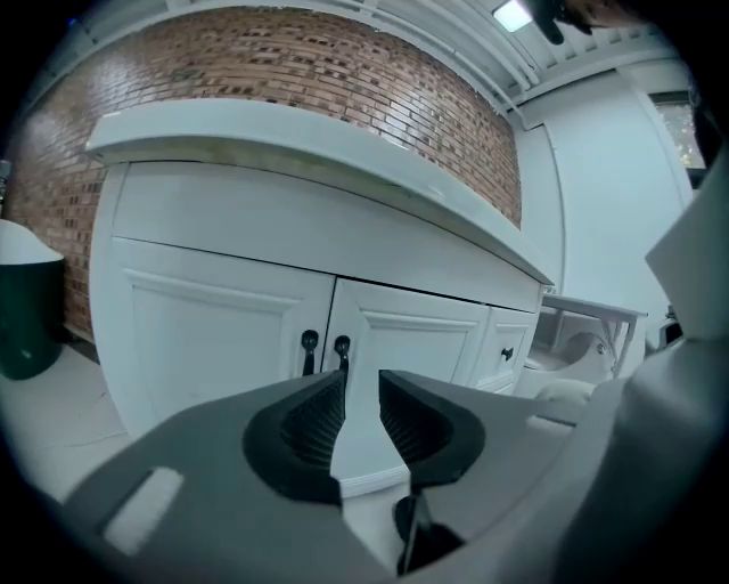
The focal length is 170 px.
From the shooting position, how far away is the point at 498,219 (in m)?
0.212

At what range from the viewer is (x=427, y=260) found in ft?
0.726

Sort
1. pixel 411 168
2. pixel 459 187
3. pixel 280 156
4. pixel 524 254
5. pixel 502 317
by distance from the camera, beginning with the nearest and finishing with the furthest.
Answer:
pixel 280 156 < pixel 411 168 < pixel 459 187 < pixel 524 254 < pixel 502 317

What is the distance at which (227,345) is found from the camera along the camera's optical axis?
0.496 feet

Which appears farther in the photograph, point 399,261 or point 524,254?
point 524,254

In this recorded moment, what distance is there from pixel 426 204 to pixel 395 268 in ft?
0.270

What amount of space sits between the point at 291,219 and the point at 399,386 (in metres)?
0.169

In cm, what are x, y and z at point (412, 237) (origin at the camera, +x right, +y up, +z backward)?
(5.9, 6.5, -20.8)

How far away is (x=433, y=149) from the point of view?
2.412 ft

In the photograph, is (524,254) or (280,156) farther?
(524,254)

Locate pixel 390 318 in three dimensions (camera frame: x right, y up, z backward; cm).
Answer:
(3.0, -3.7, -21.3)

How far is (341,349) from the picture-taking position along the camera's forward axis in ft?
0.613

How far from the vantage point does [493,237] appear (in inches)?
8.41

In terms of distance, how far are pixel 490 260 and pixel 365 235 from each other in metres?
0.241

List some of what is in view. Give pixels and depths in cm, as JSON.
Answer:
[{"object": "black handle", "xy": [342, 349], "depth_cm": 18.7}, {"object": "closed cabinet door", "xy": [417, 342], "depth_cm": 23.5}]

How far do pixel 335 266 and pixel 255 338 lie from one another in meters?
0.116

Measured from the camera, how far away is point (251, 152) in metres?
0.111

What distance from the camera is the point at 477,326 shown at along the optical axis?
280mm
